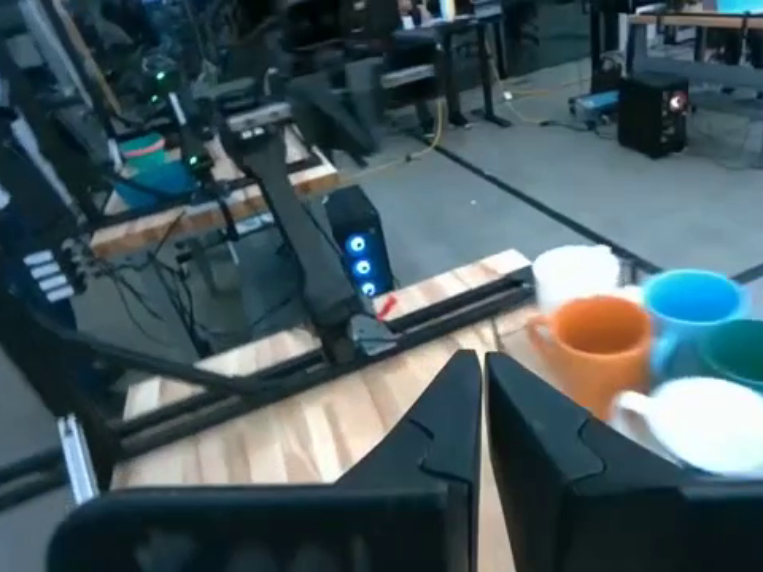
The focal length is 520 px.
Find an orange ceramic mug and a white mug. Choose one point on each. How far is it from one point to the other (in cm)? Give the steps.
Orange ceramic mug: pixel (593, 320), depth ~ 48.7 cm
White mug: pixel (717, 426), depth ~ 32.9 cm
Offset in the image plane ~ 6.7 cm
Depth offset = 48.7 - 32.9 = 15.8 cm
Straight-line distance = sqrt(offset in the image plane**2 + depth offset**2) = sqrt(6.7**2 + 15.8**2) = 17.2 cm
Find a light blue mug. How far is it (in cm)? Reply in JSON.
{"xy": [695, 299], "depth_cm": 49.4}
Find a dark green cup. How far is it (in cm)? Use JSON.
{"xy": [749, 351], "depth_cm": 41.1}
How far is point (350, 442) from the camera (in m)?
0.71
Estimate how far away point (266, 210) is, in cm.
170.9
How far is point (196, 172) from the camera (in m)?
1.77
